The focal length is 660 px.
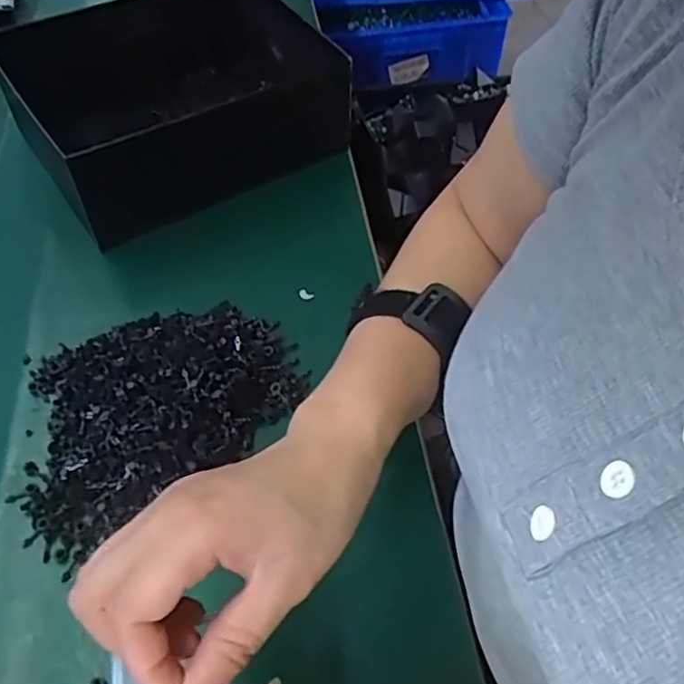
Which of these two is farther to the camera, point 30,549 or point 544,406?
point 30,549

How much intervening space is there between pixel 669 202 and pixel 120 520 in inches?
12.41

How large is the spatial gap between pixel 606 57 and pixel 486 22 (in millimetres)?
1008

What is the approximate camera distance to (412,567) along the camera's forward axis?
0.34 meters

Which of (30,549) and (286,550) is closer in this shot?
(286,550)

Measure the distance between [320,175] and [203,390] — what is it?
0.26m

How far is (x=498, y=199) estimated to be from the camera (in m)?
0.34

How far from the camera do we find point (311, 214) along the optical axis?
60.4cm

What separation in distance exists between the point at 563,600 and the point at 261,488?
0.12 m

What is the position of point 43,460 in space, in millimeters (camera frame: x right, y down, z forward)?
(-172, 69, 393)

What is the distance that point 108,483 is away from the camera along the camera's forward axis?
38.0 cm

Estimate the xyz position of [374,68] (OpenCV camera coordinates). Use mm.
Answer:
(58, -486, 1169)

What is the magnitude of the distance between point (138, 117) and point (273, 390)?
11.36 inches

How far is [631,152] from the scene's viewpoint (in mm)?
213

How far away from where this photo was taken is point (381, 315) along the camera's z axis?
13.48 inches

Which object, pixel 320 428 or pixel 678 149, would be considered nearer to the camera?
pixel 678 149

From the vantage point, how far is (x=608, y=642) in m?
0.20

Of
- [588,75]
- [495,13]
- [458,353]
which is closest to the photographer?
[588,75]

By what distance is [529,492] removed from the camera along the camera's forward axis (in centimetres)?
22.6

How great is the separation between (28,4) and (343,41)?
55.4 centimetres

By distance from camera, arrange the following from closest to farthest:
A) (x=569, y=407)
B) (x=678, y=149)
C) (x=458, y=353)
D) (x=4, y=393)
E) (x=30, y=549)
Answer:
(x=678, y=149)
(x=569, y=407)
(x=458, y=353)
(x=30, y=549)
(x=4, y=393)

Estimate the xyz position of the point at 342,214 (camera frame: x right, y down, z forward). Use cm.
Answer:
(0.1, -12.1, 62.7)

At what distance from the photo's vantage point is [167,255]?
21.39 inches
